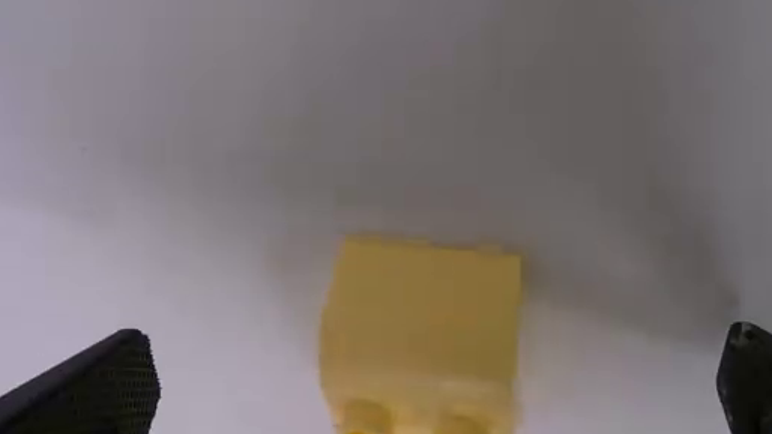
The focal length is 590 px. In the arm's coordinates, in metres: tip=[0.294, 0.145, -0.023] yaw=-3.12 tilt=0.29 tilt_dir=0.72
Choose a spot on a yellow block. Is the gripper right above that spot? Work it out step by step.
Yellow block: at (422, 304)
Going straight down, the gripper lands at: (435, 360)
Gap right in the picture ≈ -0.003 m
Gap up in the picture ≈ 0.008 m
Picture right, in the arm's axes = (cos(yaw), sin(yaw)) = (cos(-3.12), sin(-3.12)) = (-1.000, -0.022)
Picture up, in the arm's axes = (-sin(yaw), cos(yaw)) = (0.022, -1.000)
Move = gap right × picture right + gap up × picture up = -0.003 × (-1.000, -0.022) + 0.008 × (0.022, -1.000) = (0.003, -0.008) m
Target = tip + move = (0.294, 0.145) + (0.003, -0.008) = (0.297, 0.137) m
Length of the move = √(0.003² + (-0.008)²) = 0.009 m
Lined up (within 0.02 m)? 0.009 < 0.02, so yes
